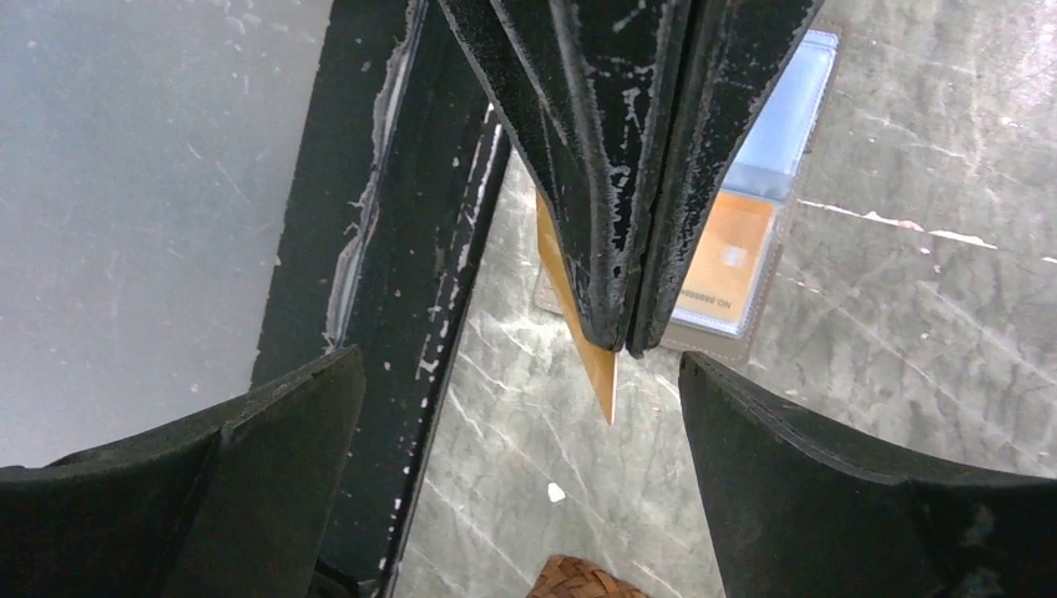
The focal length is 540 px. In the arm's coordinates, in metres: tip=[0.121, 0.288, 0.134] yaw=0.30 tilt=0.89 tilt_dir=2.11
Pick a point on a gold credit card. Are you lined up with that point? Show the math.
Gold credit card: at (732, 248)
Going straight down, the gripper lands at: (600, 331)
Error right in the picture ≈ 0.061 m
Error up in the picture ≈ 0.039 m
Picture right, in the arm's axes = (cos(yaw), sin(yaw)) = (cos(0.30), sin(0.30)) = (0.955, 0.296)
Picture up, in the arm's axes = (-sin(yaw), cos(yaw)) = (-0.296, 0.955)
Move = error right * picture right + error up * picture up = 0.061 * (0.955, 0.296) + 0.039 * (-0.296, 0.955) = (0.047, 0.055) m
Target = tip + move = (0.121, 0.288) + (0.047, 0.055) = (0.168, 0.343) m
Distance to move = sqrt(0.047^2 + 0.055^2) = 0.072 m
Lined up (within 0.02 m)? 0.072 >= 0.02, so no
